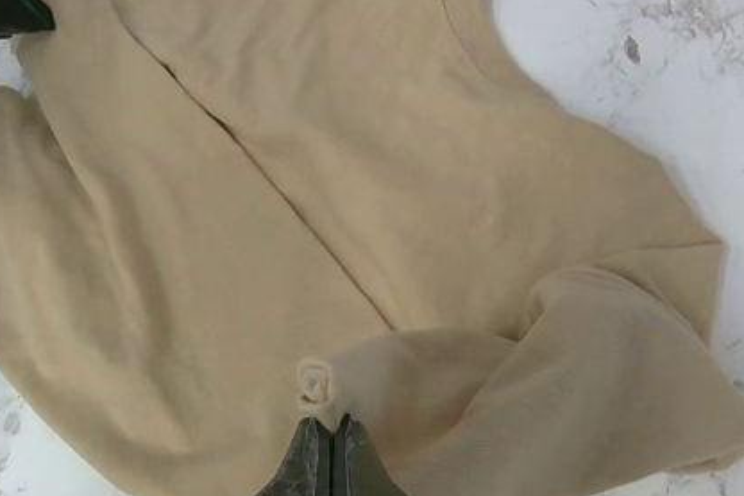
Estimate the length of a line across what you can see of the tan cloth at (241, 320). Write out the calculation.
Physical span ~ 28.0 cm
Edges: (83, 454), (526, 80)
Span in pixels = sqrt((526 - 83)**2 + (454 - 80)**2) = 580 px
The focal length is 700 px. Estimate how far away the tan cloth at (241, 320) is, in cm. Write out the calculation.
Depth = focal length * physical span / span in pixels = 700 * 28.0 / 580 = 33.8 cm
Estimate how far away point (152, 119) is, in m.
0.374
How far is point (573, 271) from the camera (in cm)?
28.3
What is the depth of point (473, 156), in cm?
31.0
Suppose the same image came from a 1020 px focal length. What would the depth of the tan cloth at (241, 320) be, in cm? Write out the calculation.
Depth = focal length * physical span / span in pixels = 1020 * 28.0 / 580 = 49.2 cm
